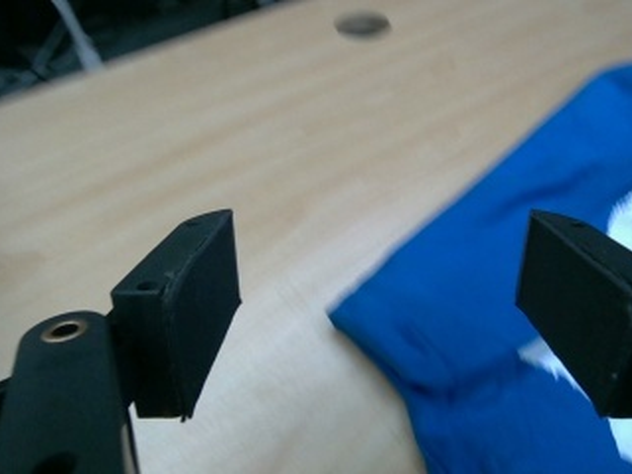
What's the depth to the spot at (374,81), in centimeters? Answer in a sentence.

From where the picture was taken, the spot at (374,81) is about 32.7 cm away.

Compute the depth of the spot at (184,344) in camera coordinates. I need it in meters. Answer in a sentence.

The spot at (184,344) appears at a camera distance of 0.076 m.

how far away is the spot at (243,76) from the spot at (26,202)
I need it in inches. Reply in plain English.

Straight-line distance, the spot at (26,202) to the spot at (243,76): 6.9 in.

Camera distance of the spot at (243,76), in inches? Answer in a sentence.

The camera sees the spot at (243,76) at a depth of 13.7 in.

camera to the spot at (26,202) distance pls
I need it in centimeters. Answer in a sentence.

The depth of the spot at (26,202) is 27.5 cm.

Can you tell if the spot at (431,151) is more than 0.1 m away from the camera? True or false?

True

